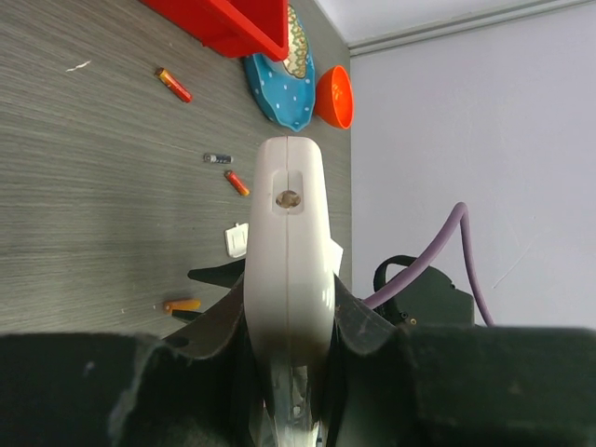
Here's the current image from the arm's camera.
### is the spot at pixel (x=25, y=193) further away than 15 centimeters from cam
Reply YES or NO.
YES.

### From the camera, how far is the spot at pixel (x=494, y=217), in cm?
Approximately 78.9 centimeters.

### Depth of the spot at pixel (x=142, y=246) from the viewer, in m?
Approximately 0.334 meters.

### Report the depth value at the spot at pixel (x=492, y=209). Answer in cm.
Approximately 79.1 centimeters.

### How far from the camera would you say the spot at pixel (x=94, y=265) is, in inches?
Approximately 11.5 inches.

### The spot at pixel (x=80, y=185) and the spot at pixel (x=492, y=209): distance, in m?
Approximately 0.780 meters.

